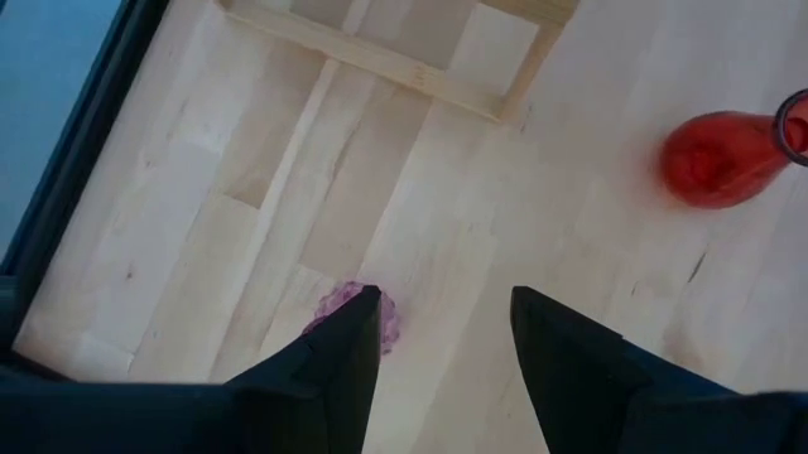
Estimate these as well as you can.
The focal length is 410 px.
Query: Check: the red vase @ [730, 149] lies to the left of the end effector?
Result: no
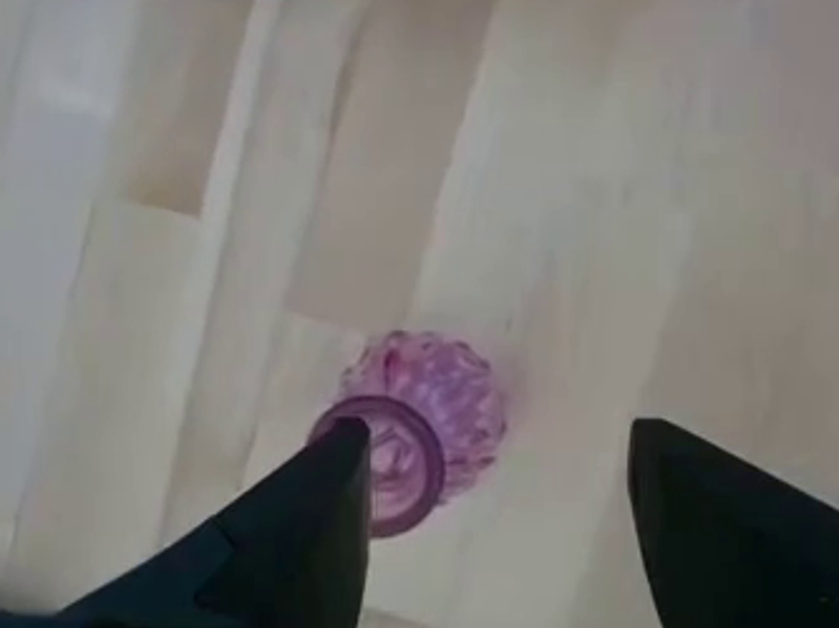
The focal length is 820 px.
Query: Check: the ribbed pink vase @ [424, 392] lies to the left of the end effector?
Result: yes
